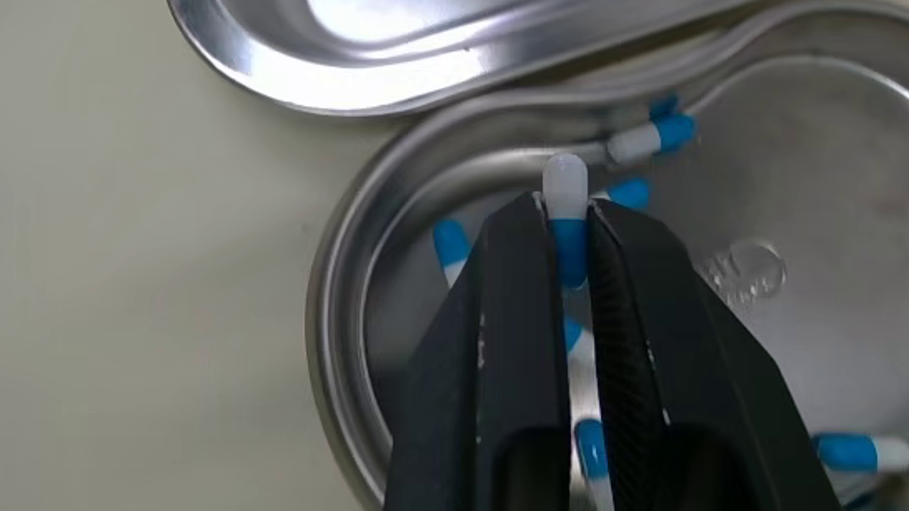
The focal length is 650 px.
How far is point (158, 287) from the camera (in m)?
0.15
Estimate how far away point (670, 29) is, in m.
0.16
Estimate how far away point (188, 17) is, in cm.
14.8
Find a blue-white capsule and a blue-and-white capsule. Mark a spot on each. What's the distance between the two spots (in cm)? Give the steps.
Blue-white capsule: at (665, 135), depth ≈ 16.3 cm
Blue-and-white capsule: at (841, 451), depth ≈ 13.9 cm
Gap in the image plane ≈ 7.7 cm
Depth gap = 16.3 − 13.9 = 2.4 cm
Straight-line distance = √(gap in the image plane² + depth gap²) = √(7.7² + 2.4²) = 8.1 cm
